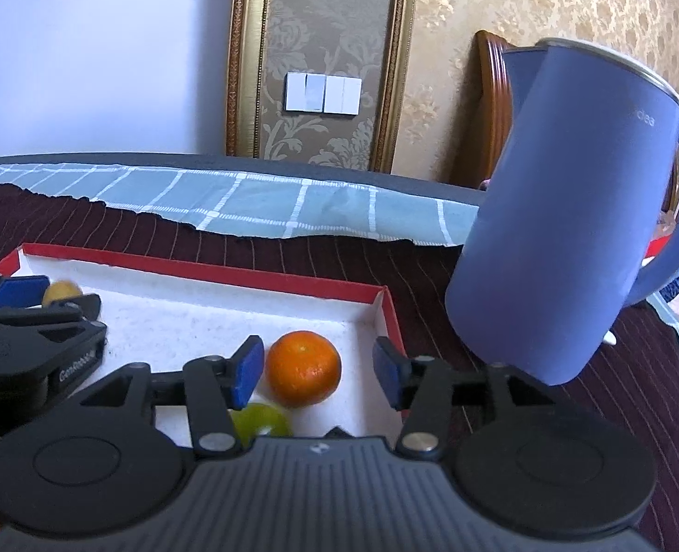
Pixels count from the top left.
| deeper of the orange at [304, 368] and the red-rimmed tray at [200, 268] | The red-rimmed tray. |
| Distance (the point at [586, 163], the orange at [304, 368]) | 0.195 m. |
| the red-rimmed tray at [200, 268] / the point at [99, 203] distance | 0.226 m. |
| camera range to the green fruit at [260, 421] | 0.131 m. |
| far object the point at [99, 203] vs the point at [562, 358] | The point at [99, 203]. |
| lens-to-point at [202, 364] distance | 0.090 m. |
